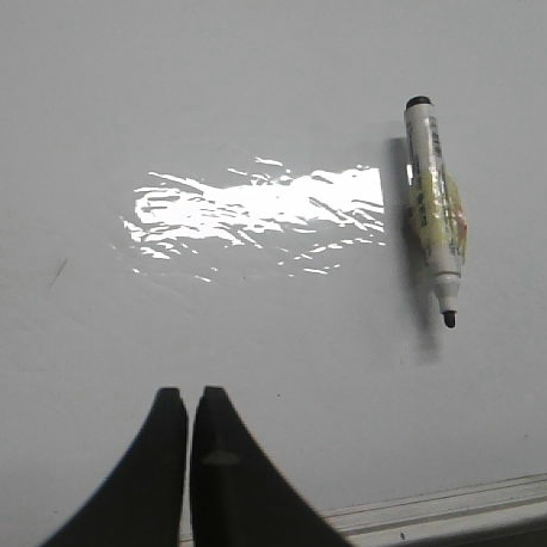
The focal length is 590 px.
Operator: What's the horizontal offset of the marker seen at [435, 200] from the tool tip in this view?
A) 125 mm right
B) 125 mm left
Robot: A
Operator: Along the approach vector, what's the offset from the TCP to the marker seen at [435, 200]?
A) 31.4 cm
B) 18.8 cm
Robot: B
